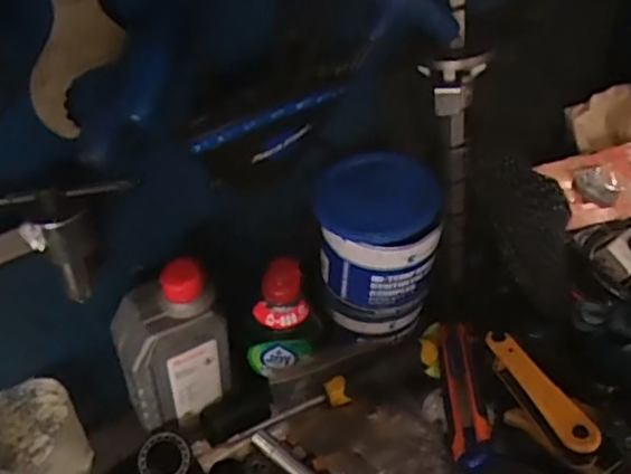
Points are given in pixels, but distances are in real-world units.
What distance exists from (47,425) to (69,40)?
12.86 inches

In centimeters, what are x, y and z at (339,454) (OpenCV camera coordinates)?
(2.0, 18.2, 55.6)

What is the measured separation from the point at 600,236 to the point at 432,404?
25.4cm

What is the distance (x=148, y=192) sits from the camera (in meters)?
0.49

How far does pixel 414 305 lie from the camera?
579 mm

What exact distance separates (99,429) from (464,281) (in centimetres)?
36.1

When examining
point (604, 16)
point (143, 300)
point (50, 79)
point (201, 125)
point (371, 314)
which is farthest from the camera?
point (604, 16)

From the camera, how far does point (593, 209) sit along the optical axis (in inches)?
27.21

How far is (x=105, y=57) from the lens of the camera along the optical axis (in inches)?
15.53

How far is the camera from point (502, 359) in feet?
1.91

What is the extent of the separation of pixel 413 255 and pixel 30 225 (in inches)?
10.93

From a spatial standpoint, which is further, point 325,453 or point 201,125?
point 325,453

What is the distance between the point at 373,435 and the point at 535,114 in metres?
0.40

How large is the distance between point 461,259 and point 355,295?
0.12 m

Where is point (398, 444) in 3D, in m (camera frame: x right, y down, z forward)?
(0.072, 0.180, 0.574)

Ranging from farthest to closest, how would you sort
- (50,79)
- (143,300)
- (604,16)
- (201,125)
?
1. (604,16)
2. (143,300)
3. (201,125)
4. (50,79)

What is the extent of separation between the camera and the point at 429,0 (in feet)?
1.54

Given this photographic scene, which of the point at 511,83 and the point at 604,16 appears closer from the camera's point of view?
the point at 604,16

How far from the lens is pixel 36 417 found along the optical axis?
53.5 centimetres

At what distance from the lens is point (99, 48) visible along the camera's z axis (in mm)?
389

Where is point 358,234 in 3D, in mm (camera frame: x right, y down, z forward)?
(33, -2, 513)

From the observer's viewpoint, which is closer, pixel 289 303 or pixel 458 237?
pixel 289 303

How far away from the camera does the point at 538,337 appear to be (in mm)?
613
